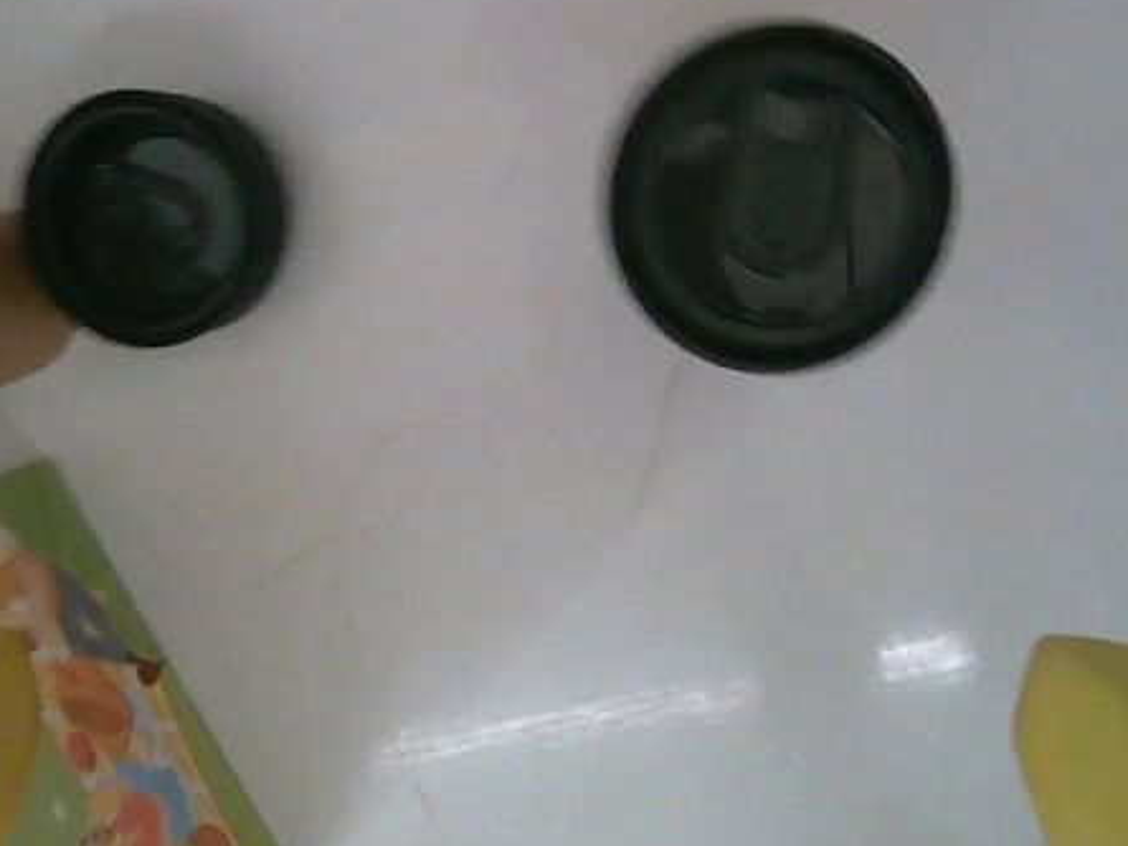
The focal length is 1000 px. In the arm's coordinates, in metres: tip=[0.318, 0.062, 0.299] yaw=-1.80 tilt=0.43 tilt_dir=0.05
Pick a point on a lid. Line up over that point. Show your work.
Lid: pixel (784, 176)
Spot straight below the gripper: (620, 375)
Error right in the picture ≈ 0.041 m
Error up in the picture ≈ 0.061 m
Picture right, in the arm's axes = (cos(yaw), sin(yaw)) = (cos(-1.80), sin(-1.80)) = (-0.227, -0.974)
Picture up, in the arm's axes = (-sin(yaw), cos(yaw)) = (0.974, -0.227)
Move = error right × picture right + error up × picture up = 0.041 × (-0.227, -0.974) + 0.061 × (0.974, -0.227) = (0.050, -0.054) m
Target = tip + move = (0.318, 0.062) + (0.050, -0.054) = (0.368, 0.008) m
Length of the move = √(0.050² + (-0.054)²) = 0.074 m
Lined up to begin with (within 0.02 m)? 0.074 ≥ 0.02, so no
